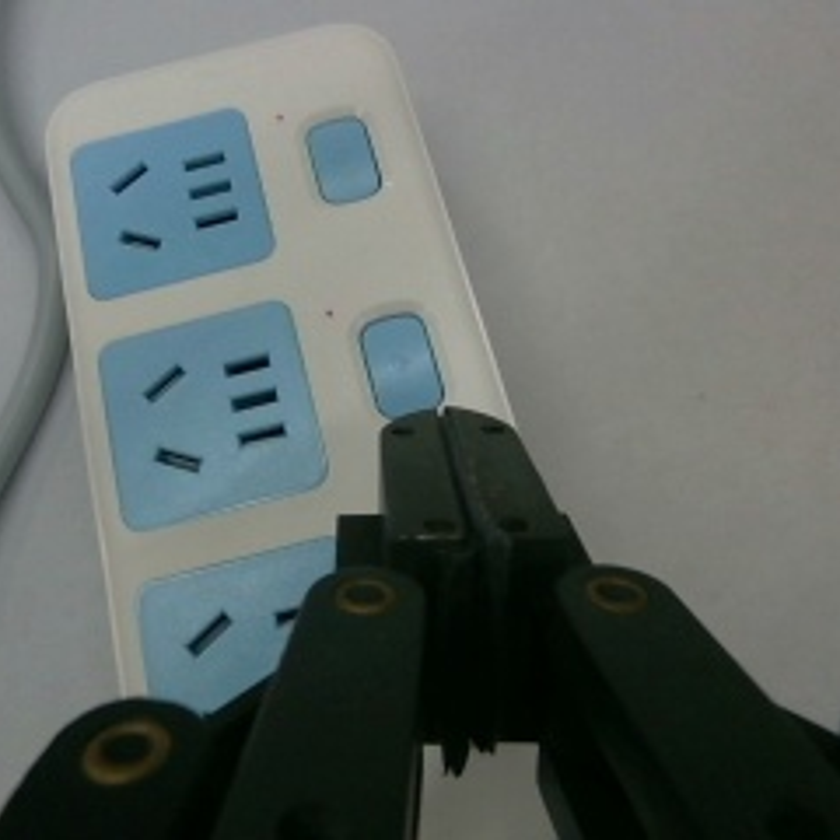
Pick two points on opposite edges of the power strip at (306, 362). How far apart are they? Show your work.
True span ≈ 7.0 cm
Endpoints: (78, 397), (483, 336)
Span in the image = sqrt((483 - 78)^2 + (397 - 336)^2) = 410 px
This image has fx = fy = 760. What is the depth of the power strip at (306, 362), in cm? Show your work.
Distance = focal length * true span / span in the image = 760 * 7.0 / 410 = 13.0 cm
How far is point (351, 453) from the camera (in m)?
0.124
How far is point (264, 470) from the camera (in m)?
0.124
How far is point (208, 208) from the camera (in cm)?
13.8
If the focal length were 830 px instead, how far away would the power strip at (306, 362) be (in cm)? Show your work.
Distance = focal length * true span / span in the image = 830 * 7.0 / 410 = 14.2 cm
